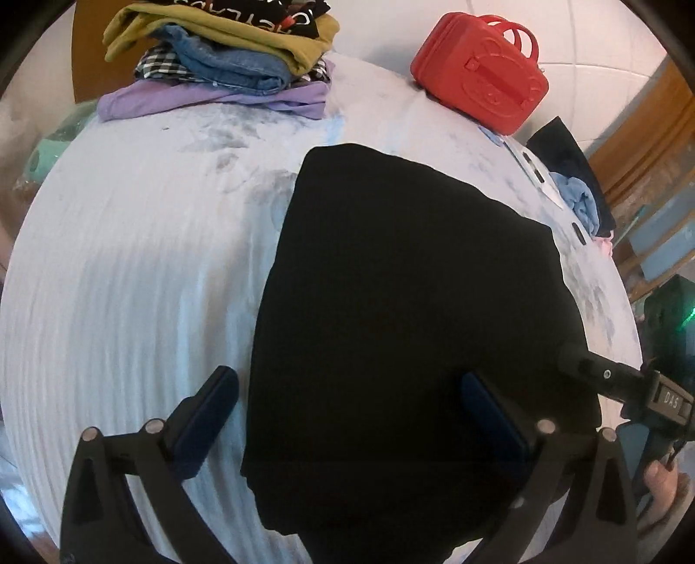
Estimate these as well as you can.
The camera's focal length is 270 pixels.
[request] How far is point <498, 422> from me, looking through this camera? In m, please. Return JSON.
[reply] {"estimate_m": 0.075}
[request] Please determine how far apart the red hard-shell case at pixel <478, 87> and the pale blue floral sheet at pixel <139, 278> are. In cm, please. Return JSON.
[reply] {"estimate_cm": 62.9}
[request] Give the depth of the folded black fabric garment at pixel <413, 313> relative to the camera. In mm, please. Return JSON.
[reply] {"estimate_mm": 128}
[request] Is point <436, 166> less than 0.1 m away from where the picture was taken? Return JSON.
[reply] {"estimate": false}
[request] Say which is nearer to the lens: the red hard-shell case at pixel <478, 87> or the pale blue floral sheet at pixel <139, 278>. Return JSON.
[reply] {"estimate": "pale blue floral sheet"}
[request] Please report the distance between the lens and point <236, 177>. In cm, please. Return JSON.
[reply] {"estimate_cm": 16.7}
